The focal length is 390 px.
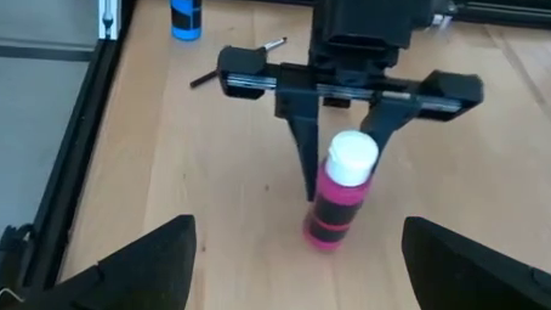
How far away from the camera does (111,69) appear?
0.40 meters

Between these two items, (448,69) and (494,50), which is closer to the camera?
(448,69)

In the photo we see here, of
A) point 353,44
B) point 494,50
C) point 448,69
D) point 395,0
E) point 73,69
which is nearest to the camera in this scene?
point 395,0

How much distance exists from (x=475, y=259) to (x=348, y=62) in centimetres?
20.2

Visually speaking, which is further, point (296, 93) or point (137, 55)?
point (137, 55)

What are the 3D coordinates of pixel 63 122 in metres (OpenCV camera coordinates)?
(-0.752, -0.116, 1.380)

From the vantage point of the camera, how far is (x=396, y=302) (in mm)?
284

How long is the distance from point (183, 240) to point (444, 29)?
0.55 metres

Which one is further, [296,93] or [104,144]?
[104,144]

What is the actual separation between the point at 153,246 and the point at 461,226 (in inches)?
12.44

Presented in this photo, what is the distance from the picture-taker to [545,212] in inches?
14.21

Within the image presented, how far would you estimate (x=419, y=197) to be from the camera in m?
0.35

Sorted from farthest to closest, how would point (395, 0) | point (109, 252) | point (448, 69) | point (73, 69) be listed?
1. point (73, 69)
2. point (448, 69)
3. point (109, 252)
4. point (395, 0)

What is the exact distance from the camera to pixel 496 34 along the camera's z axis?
0.56m

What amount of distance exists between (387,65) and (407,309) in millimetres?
173

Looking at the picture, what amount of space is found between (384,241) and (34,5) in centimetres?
203.4

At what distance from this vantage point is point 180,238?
90 mm

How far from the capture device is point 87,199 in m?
0.30

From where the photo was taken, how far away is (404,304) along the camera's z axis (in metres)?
0.28

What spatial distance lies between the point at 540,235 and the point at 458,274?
0.33 metres

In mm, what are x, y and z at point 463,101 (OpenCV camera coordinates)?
(129, -37, 274)

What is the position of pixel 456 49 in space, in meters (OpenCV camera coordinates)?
(0.234, -0.136, 0.516)

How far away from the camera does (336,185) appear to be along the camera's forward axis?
0.762ft
